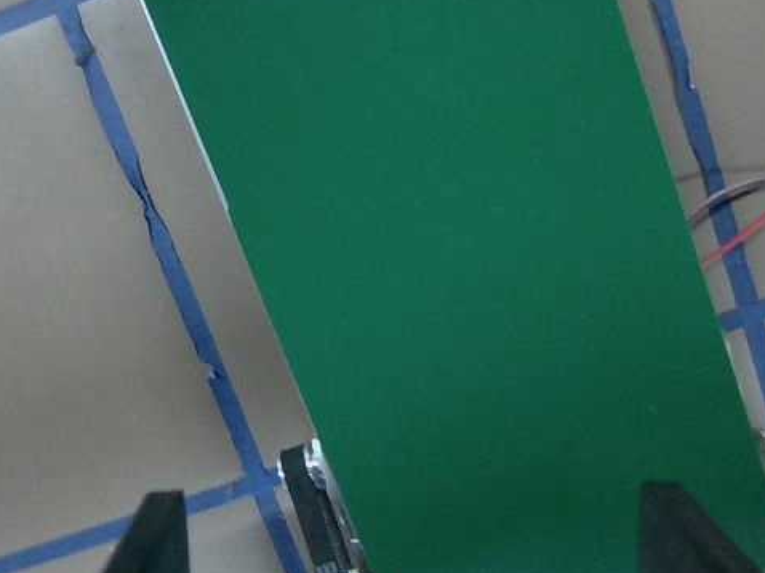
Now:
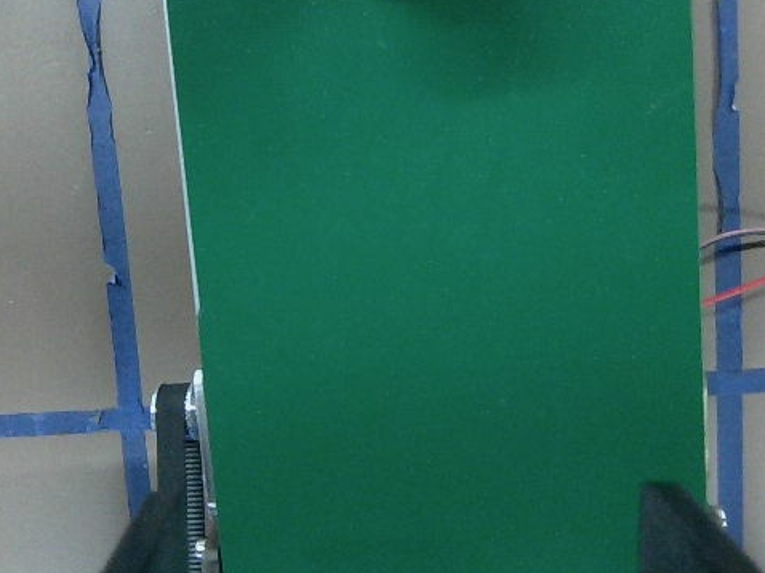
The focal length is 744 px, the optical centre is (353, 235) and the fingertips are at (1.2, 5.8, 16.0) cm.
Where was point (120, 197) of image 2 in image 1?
[199, 306]
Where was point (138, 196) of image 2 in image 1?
[213, 300]
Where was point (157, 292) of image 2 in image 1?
[252, 373]
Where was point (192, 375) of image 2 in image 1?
[307, 438]
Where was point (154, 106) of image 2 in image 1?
[205, 225]
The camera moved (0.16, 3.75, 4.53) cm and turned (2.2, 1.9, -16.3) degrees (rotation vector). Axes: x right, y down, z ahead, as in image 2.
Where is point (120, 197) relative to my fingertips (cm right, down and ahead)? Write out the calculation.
Match in image 1: (199, 306)
Lens distortion: small
Without the rotation = (199, 306) rotated by (-2.2, -1.9, 16.3) degrees = (155, 285)
Shift in y = 285 - 197 = 88 px
Pixels from centre = 285 - 235 = 50 px
Depth = (focal length * move down - pixels from centre * move ahead) / shift = (744 * 3.75 - 50 * 4.53) / 88 = (2790 - 226.5) / 88 = 2563.5 / 88 = 29.1 cm
Right of the camera = (x - centre x) * depth / focal length = (120 - 353) * 29.1 / 744 = -9.1 cm
Down from the camera = (y - centre y) * depth / focal length = (197 - 235) * 29.1 / 744 = -1.5 cm
Offset = (right, down, depth) - fingertips = (-9.1, -1.5, 29.1) - (1.2, 5.8, 16.0) = (-10.3, -7.3, 13.1) cm
Would closing now pinch that exact spot? no
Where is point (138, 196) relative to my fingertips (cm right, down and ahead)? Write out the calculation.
Match in image 1: (213, 300)
Lens distortion: small
Without the rotation = (213, 300) rotated by (-2.2, -1.9, 16.3) degrees = (170, 283)
Shift in y = 283 - 196 = 87 px
Pixels from centre = 283 - 235 = 48 px
Depth = (focal length * move down - pixels from centre * move ahead) / shift = (744 * 3.75 - 48 * 4.53) / 87 = (2790 - 217.44) / 87 = 2572.56 / 87 = 29.6 cm
Right of the camera = (x - centre x) * depth / focal length = (138 - 353) * 29.6 / 744 = -8.6 cm
Down from the camera = (y - centre y) * depth / focal length = (196 - 235) * 29.6 / 744 = -1.6 cm
Offset = (right, down, depth) - fingertips = (-8.6, -1.6, 29.6) - (1.2, 5.8, 16.0) = (-9.8, -7.4, 13.6) cm
Would closing now pinch that exact spot? no
